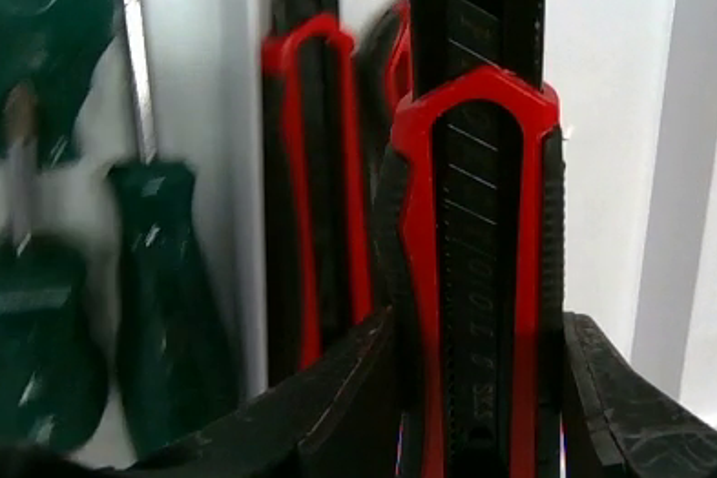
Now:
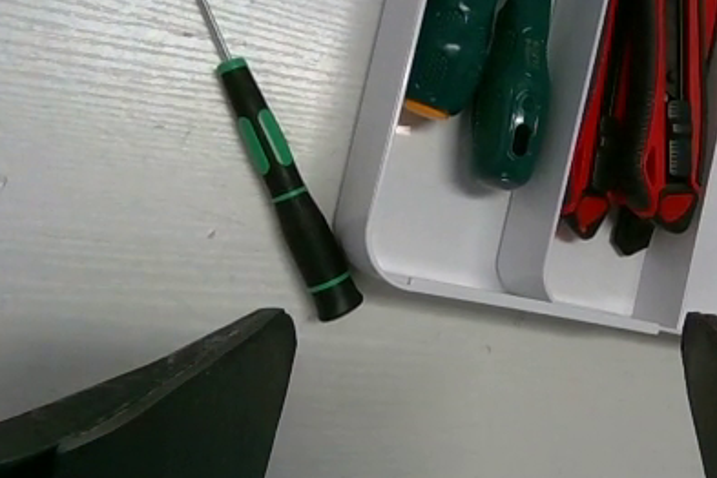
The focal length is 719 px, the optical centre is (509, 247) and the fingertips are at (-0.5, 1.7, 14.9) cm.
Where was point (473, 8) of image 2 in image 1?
[32, 343]
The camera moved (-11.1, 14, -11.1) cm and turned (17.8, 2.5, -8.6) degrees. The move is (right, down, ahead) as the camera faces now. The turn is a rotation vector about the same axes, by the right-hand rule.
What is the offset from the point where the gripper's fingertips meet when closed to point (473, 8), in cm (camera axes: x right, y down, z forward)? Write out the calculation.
Match in image 1: (32, 343)
Lens distortion: small
With the camera's turn undone = (32, 343) rotated by (-17.8, -2.5, 8.6) degrees = (-84, 507)
Disparity in x = -84 - 473 = -557 px
Pixels from centre = -84 - 509 = -593 px
Depth = (focal length * move right - pixels from centre * move ahead) / disparity = (719 * (-11.1) - (-593) * (-11.1)) / (-557) = (-7980.9 - 6582.3) / (-557) = -14563.2 / (-557) = 26.1 cm
Right of the camera = (x - centre x) * depth / focal length = (473 - 509) * 26.1 / 719 = -1.3 cm
Down from the camera = (y - centre y) * depth / focal length = (8 - 247) * 26.1 / 719 = -8.7 cm
Offset = (right, down, depth) - fingertips = (-1.3, -8.7, 26.1) - (-0.5, 1.7, 14.9) = (-0.8, -10.4, 11.2) cm
If I closed now, would that point be between the fingertips? no
